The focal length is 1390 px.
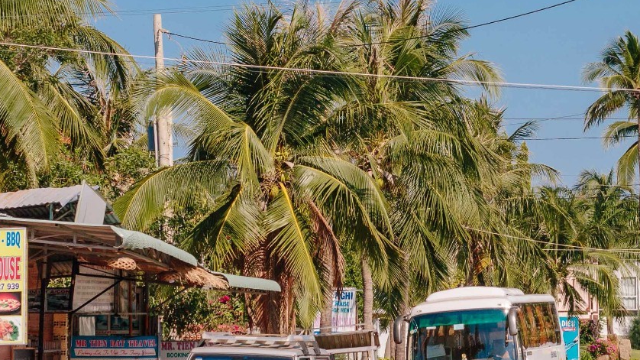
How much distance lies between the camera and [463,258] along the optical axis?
45565 mm

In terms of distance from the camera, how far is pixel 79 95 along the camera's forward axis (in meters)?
33.8

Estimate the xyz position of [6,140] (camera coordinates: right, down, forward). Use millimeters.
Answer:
(-5697, -731, 26364)

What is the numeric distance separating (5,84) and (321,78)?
232 inches

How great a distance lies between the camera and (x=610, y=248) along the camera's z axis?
214 ft

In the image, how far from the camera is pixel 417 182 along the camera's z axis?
30865mm

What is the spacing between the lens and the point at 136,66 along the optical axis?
1142 inches

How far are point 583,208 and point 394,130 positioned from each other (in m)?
35.1

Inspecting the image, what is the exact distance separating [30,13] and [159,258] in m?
7.10

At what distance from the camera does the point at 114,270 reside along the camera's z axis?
909 inches

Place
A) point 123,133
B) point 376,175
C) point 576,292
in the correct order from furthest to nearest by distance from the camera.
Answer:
1. point 576,292
2. point 123,133
3. point 376,175

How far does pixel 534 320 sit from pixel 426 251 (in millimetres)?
3009

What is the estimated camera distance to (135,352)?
855 inches

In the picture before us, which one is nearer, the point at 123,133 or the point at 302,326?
the point at 302,326

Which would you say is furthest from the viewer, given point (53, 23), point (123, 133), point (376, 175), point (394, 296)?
point (123, 133)

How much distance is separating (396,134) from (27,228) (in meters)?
14.8

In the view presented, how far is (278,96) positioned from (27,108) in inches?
186

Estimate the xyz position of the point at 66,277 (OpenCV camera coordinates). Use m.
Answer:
(-4.15, 1.61, 23.67)

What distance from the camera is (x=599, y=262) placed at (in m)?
59.5

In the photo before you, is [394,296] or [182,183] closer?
[182,183]

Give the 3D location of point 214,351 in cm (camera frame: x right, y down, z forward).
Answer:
(-135, 224, 1847)

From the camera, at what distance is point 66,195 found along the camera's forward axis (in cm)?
1985

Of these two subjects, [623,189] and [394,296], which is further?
[623,189]
